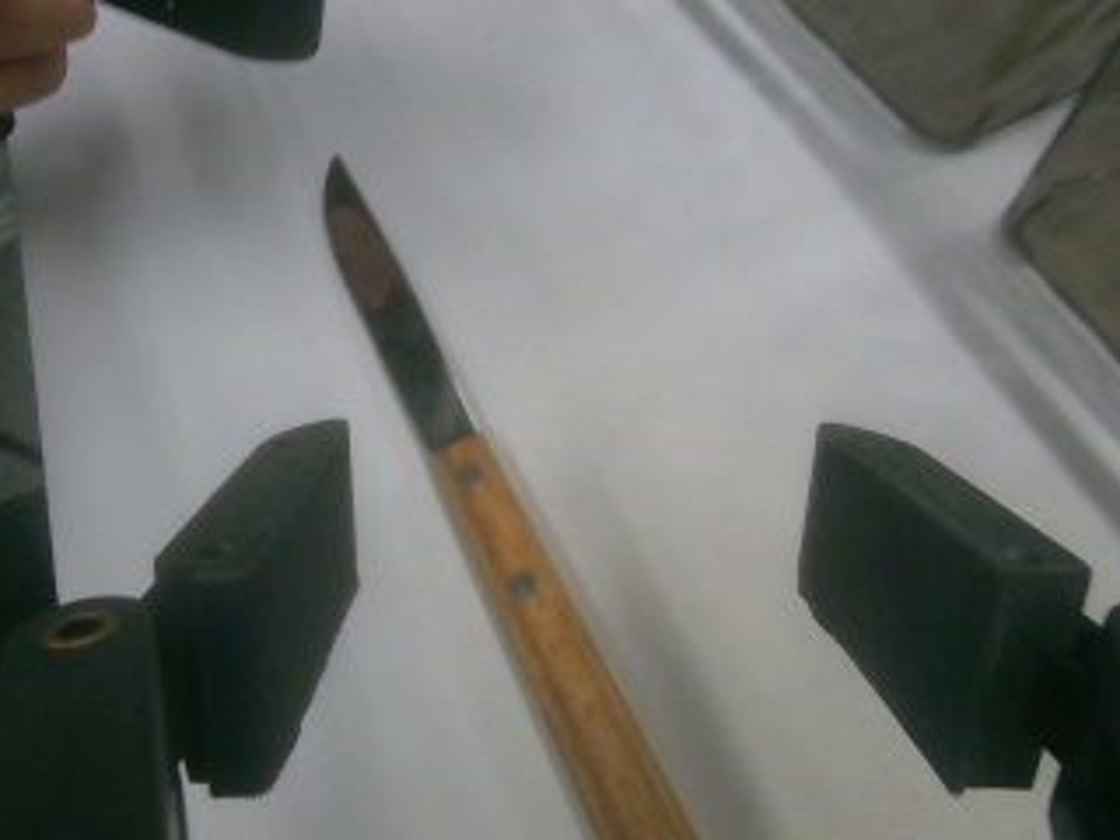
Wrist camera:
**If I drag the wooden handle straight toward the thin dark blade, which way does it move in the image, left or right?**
left

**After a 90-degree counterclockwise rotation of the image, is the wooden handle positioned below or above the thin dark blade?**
above

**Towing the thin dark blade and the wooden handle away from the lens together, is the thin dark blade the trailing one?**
no

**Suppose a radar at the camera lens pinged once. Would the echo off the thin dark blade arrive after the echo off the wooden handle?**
yes

